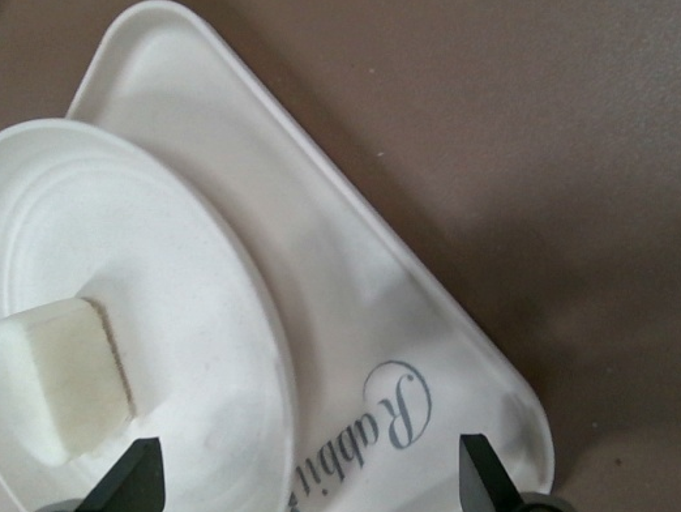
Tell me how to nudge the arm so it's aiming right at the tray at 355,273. 1.4 cm right / 5.4 cm up.
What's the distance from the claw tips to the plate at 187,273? 8.6 cm.
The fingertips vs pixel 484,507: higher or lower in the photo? Higher.
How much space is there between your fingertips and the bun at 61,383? 11.8 cm.
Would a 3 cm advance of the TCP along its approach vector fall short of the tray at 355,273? No.
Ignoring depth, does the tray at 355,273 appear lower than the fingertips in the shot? No.
